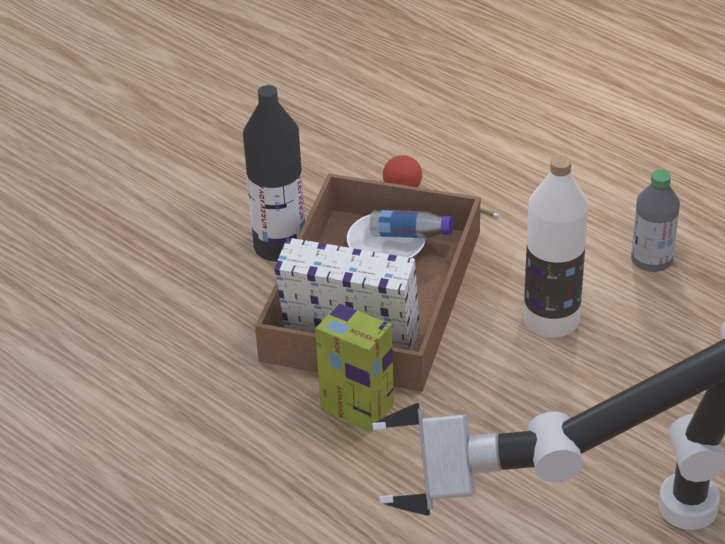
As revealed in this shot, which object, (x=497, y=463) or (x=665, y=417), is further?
(x=665, y=417)

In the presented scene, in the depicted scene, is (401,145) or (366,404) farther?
(401,145)

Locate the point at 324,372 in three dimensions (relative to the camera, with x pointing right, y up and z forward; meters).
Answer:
(-0.055, -0.147, 2.467)

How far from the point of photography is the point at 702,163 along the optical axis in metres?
2.94

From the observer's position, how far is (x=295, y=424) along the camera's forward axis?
8.223 ft

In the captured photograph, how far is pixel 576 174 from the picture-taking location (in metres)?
2.92

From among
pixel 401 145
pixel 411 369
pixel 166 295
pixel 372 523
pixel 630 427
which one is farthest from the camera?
pixel 401 145

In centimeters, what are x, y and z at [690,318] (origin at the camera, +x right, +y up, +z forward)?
(51.2, -7.2, 265.0)

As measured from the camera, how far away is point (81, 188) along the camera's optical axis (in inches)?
115.68

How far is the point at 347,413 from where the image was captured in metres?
2.50

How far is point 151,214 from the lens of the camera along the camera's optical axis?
2.88 metres

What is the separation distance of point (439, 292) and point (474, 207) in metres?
0.16

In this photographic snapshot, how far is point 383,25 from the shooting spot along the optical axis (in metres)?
3.29

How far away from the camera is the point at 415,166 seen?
2.87 metres

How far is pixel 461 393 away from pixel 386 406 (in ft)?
0.40

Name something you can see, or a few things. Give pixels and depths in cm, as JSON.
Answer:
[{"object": "bottle", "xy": [555, 253], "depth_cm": 251.2}]

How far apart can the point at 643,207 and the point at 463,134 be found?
464 millimetres

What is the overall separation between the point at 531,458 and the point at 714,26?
4.475ft
